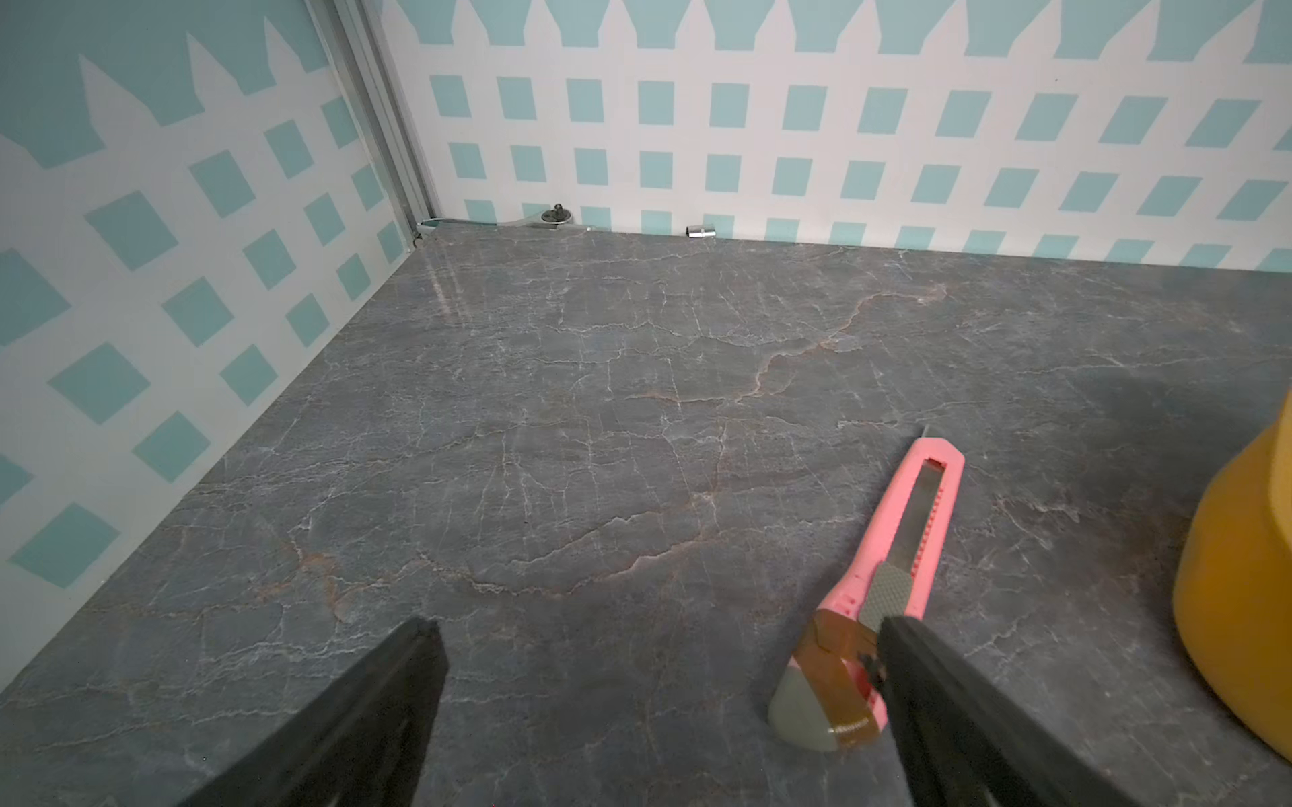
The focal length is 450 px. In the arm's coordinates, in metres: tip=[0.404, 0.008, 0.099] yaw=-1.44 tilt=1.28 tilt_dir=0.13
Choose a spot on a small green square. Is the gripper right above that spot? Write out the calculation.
Small green square: at (177, 444)
Where the gripper would land: (652, 749)
Gap right in the picture ≈ -0.284 m
Gap up in the picture ≈ 0.143 m
Picture right, in the arm's axes = (cos(yaw), sin(yaw)) = (cos(-1.44), sin(-1.44)) = (0.130, -0.991)
Picture up, in the arm's axes = (-sin(yaw), cos(yaw)) = (0.991, 0.130)
Move = gap right · picture right + gap up · picture up = -0.284 · (0.130, -0.991) + 0.143 · (0.991, 0.130) = (0.105, 0.300) m
Target = tip + move = (0.404, 0.008) + (0.105, 0.300) = (0.509, 0.308) m
Distance to move = √(0.105² + 0.300²) = 0.318 m
Lined up (within 0.02 m)? 0.318 ≥ 0.02, so no
